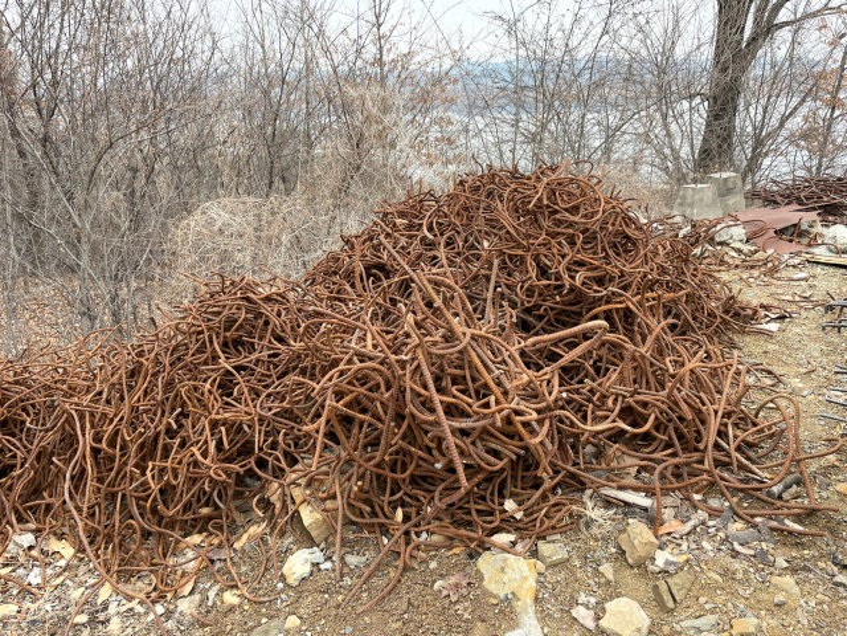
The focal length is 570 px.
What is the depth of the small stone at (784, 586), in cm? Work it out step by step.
Endpoints: (770, 577), (801, 594)
True size ≈ 10.3 cm
Size in the image = √((801 - 770)² + (594 - 577)²) = 35 px
Distance = focal length × true size / size in the image = 570 × 10.3 / 35 = 167.7 cm
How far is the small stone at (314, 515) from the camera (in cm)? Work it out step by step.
Endpoints: (291, 487), (327, 539)
True size ≈ 22.9 cm
Size in the image = √((327 - 291)² + (539 - 487)²) = 63 px
Distance = focal length × true size / size in the image = 570 × 22.9 / 63 = 207.2 cm
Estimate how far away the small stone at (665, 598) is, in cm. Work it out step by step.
Endpoints: (656, 581), (669, 611)
True size ≈ 9.4 cm
Size in the image = √((669 - 656)² + (611 - 581)²) = 33 px
Distance = focal length × true size / size in the image = 570 × 9.4 / 33 = 162.4 cm
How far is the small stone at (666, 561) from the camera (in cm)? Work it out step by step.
Endpoints: (654, 557), (687, 557)
True size ≈ 10.3 cm
Size in the image = 687 - 654 = 33 px
Distance = focal length × true size / size in the image = 570 × 10.3 / 33 = 177.9 cm
